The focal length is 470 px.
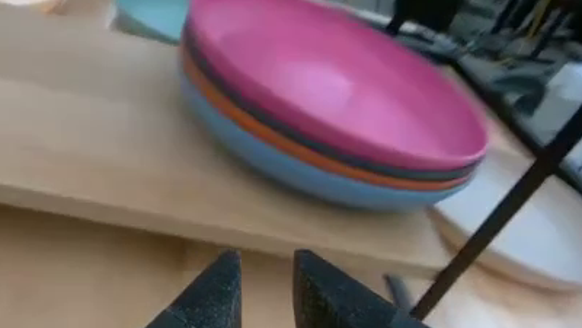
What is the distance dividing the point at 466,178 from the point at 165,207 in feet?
0.507

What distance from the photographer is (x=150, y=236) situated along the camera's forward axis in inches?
9.98

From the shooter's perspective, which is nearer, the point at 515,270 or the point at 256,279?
the point at 256,279

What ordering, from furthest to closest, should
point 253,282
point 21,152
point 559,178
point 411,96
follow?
point 559,178 → point 411,96 → point 253,282 → point 21,152

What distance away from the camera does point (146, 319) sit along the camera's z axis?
212 mm

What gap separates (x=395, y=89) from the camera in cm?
33.4

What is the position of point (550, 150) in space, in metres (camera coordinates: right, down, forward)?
(0.104, -0.005, 0.208)

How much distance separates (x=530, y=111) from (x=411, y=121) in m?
0.419

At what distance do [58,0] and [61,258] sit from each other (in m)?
0.318

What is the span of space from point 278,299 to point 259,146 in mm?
85

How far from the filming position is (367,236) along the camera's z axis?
0.844 ft

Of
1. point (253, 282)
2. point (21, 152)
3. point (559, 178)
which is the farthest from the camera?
point (559, 178)

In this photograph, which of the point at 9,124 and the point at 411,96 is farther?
the point at 411,96

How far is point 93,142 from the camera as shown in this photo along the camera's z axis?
236mm

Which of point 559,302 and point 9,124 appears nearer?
point 9,124

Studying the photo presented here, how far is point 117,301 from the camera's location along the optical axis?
0.700ft

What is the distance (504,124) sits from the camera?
0.595 m

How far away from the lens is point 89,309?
0.204m

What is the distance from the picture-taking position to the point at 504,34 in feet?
12.418

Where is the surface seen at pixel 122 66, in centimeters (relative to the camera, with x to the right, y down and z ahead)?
(-11.3, -6.6, 30.8)

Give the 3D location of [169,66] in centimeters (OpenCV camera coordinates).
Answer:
(-8.7, -7.0, 33.1)

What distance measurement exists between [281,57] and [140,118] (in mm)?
106

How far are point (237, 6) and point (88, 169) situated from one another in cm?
15.6
